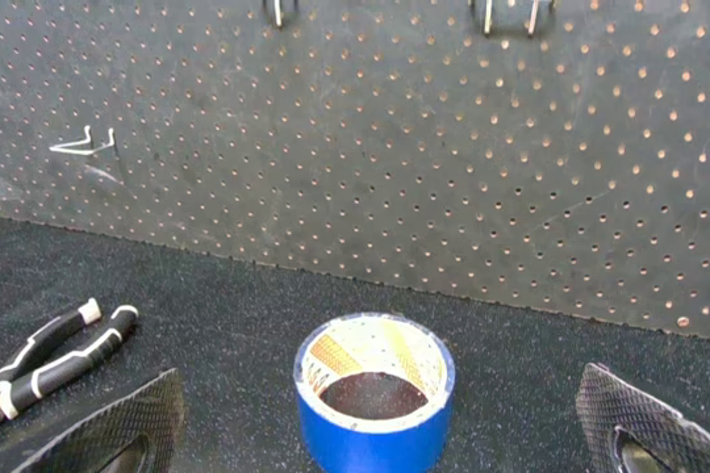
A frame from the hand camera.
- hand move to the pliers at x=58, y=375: left: 21.9 centimetres, down: 14.1 centimetres, forward: 13.2 centimetres
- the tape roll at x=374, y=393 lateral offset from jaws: left: 0.8 centimetres
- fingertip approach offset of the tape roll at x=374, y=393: 13.2 centimetres
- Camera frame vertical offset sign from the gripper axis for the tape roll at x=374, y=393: down
